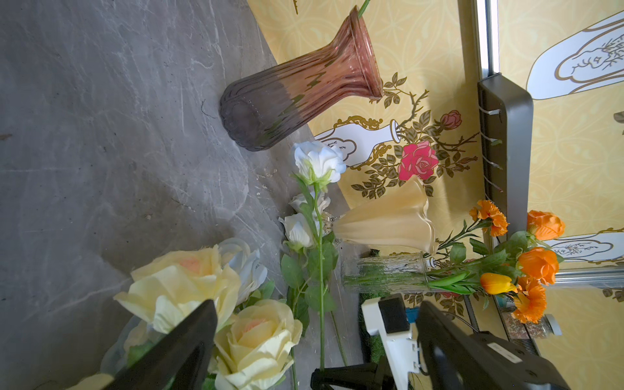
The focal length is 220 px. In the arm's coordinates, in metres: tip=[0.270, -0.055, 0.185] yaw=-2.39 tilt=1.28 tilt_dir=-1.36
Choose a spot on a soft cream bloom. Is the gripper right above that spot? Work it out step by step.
Soft cream bloom: at (185, 278)
Where the gripper would land: (120, 314)
Gap right in the image: about -0.001 m
Gap up in the image: about 0.020 m
Image right, in the arm's axes = (cos(yaw), sin(yaw)) = (cos(-2.39), sin(-2.39)) = (-0.731, -0.683)
Image up, in the arm's axes = (-sin(yaw), cos(yaw)) = (0.683, -0.731)
Move = gap right * image right + gap up * image up = -0.001 * (-0.731, -0.683) + 0.020 * (0.683, -0.731) = (0.014, -0.014) m
Goal = tip + move = (0.270, -0.055) + (0.014, -0.014) = (0.284, -0.069) m
Length of the move = sqrt(0.014^2 + (-0.014)^2) = 0.01980 m
Lined up (within 0.02 m)? 0.01980 < 0.02, so yes
